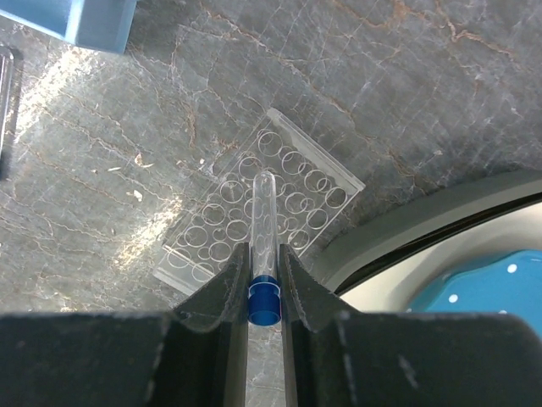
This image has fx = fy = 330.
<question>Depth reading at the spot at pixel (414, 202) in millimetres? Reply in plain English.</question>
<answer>249 mm, roughly.</answer>
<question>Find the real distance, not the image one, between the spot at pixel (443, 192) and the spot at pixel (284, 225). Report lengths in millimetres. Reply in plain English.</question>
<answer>Best guess: 121 mm.</answer>
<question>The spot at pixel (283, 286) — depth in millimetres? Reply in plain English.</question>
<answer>Maybe 95 mm.</answer>
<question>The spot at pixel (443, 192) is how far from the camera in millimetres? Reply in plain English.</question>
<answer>It's 245 mm away.</answer>
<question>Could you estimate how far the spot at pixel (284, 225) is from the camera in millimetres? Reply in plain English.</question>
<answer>Around 247 mm.</answer>
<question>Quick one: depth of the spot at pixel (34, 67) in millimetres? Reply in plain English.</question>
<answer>Roughly 195 mm from the viewpoint.</answer>
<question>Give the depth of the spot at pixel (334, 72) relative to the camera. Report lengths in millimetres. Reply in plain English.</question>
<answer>Its depth is about 222 mm.</answer>
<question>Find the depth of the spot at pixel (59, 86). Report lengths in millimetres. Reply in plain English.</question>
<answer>The camera is 200 mm from the spot at pixel (59, 86).</answer>
